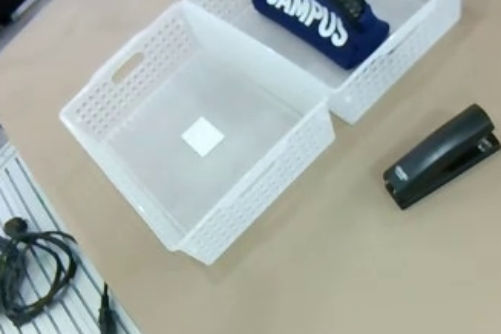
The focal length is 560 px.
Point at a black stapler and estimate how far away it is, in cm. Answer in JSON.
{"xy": [464, 141], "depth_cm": 49.3}
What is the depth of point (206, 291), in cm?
55.7
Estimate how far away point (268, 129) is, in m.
0.62
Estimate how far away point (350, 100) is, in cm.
54.9
